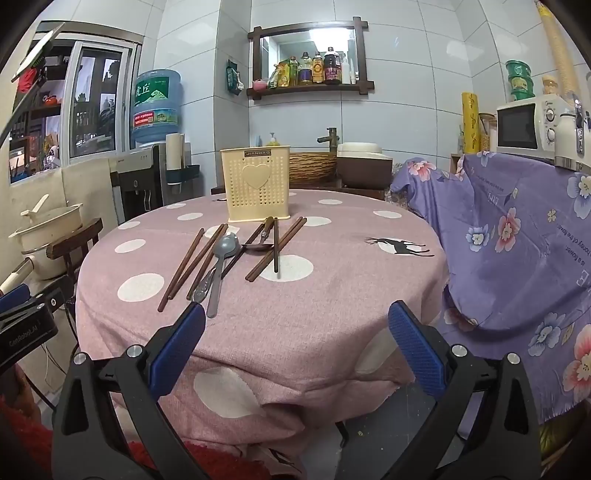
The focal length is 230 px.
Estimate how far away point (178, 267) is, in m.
0.278
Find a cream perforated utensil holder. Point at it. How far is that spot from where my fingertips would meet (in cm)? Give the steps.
Where the fingertips would meet: pixel (298, 300), depth ≈ 12.9 cm
Cream perforated utensil holder: pixel (255, 174), depth ≈ 43.9 cm
Ahead = object depth - fingertip depth = 43.9 - 12.9 = 31.0 cm
Right of the fingertips ≈ -8.3 cm
Down from the fingertips ≈ -16.5 cm
Distance = sqrt(ahead^2 + right^2 + down^2) = sqrt(31.0^2 + (-8.3)^2 + (-16.5)^2) = 36.1 cm
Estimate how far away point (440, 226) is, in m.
0.725
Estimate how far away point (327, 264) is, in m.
0.288
